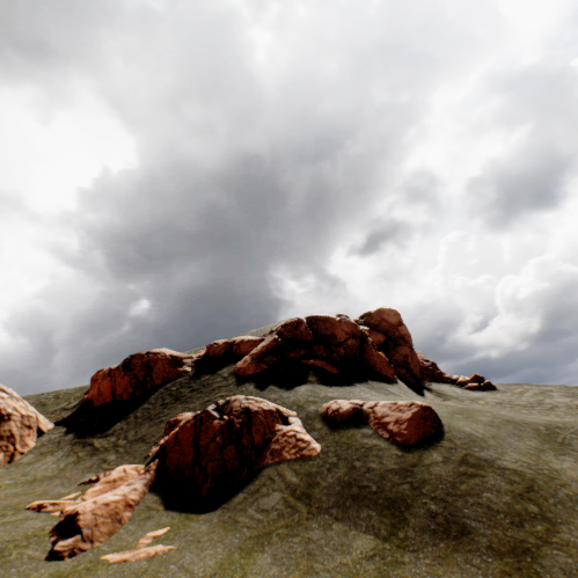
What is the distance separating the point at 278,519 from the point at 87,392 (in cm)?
2419

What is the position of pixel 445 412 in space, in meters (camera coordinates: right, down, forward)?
(7.39, 5.98, 17.88)

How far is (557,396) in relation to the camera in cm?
3041

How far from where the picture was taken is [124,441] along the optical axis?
20.5 meters

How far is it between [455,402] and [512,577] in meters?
19.6

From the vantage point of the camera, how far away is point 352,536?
11.0 metres

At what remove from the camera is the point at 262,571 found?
9990 millimetres

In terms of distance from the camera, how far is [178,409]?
22242 millimetres

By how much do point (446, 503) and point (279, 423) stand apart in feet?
25.3

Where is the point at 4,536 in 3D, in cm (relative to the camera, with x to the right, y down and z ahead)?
(-923, 809, 1204)

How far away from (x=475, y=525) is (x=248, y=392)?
1323cm

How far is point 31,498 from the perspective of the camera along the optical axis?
15.3 meters

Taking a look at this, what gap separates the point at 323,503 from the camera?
12.5 m

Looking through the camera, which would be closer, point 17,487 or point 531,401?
point 17,487

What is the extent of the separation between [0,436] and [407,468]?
21123 mm

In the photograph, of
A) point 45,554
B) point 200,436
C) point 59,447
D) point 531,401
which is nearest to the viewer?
point 45,554

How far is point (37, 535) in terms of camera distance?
40.0 feet

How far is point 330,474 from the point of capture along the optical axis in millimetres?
13709

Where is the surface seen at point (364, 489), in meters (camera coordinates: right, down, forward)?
(2.51, 6.79, 12.66)

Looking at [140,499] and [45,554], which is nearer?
[45,554]

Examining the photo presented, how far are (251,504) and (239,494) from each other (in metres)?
0.87

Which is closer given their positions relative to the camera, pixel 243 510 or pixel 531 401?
pixel 243 510

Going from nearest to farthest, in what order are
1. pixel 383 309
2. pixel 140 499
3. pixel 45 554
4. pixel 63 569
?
pixel 63 569
pixel 45 554
pixel 140 499
pixel 383 309
